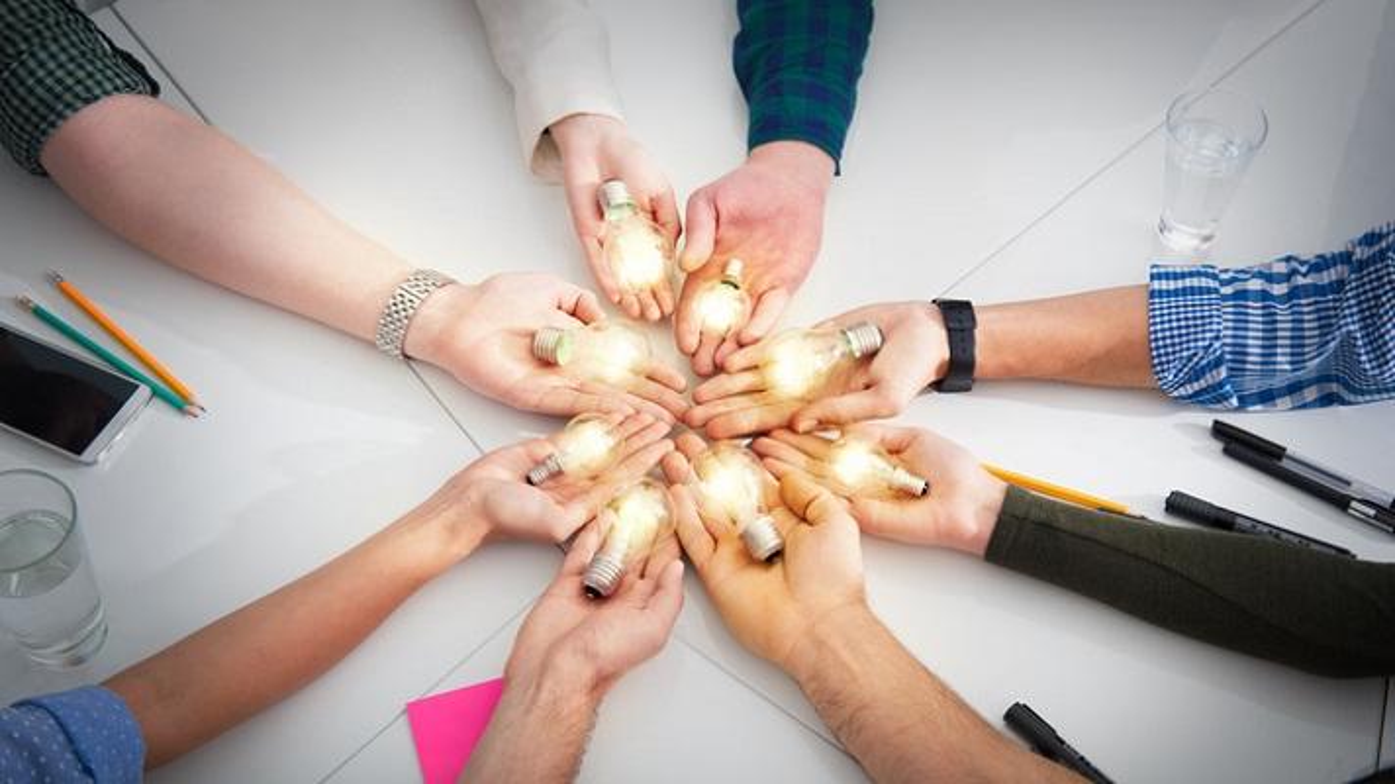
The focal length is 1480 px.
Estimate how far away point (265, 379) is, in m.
1.140
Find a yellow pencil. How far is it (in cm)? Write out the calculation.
Pixel: (1057, 490)
Edges: (984, 469), (1131, 512)
Size in pixels = √((1131 - 984)² + (512 - 469)²) = 153 px
Actual size ≈ 11.4 cm
Depth = focal length × actual size / size in pixels = 1480 × 11.4 / 153 = 110.3 cm
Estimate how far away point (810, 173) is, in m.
1.220
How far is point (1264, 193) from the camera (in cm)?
124.0
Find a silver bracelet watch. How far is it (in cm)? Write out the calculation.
Pixel: (406, 308)
Edges: (379, 349), (432, 271)
Size in pixels = √((432 - 379)² + (349 - 271)²) = 94 px
Actual size ≈ 7.3 cm
Depth = focal length × actual size / size in pixels = 1480 × 7.3 / 94 = 114.9 cm
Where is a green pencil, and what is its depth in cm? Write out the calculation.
Pixel: (106, 355)
Edges: (18, 296), (196, 414)
Size in pixels = √((196 - 18)² + (414 - 296)²) = 214 px
Actual size ≈ 16.3 cm
Depth = focal length × actual size / size in pixels = 1480 × 16.3 / 214 = 112.7 cm
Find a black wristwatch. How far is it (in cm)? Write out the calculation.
Pixel: (959, 345)
Edges: (957, 391), (959, 300)
Size in pixels = √((959 - 957)² + (391 - 300)²) = 91 px
Actual size ≈ 7.0 cm
Depth = focal length × actual size / size in pixels = 1480 × 7.0 / 91 = 113.8 cm
